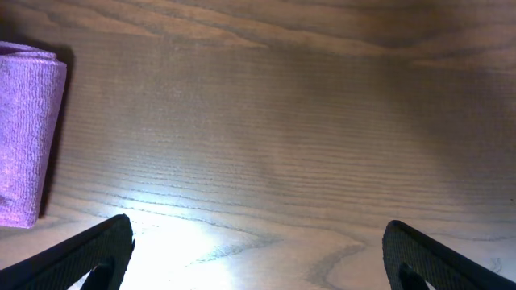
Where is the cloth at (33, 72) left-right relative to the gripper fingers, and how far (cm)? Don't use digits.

Left: nineteen centimetres.

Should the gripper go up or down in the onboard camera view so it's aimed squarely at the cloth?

Up.

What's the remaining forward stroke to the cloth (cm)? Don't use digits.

Fifteen centimetres.

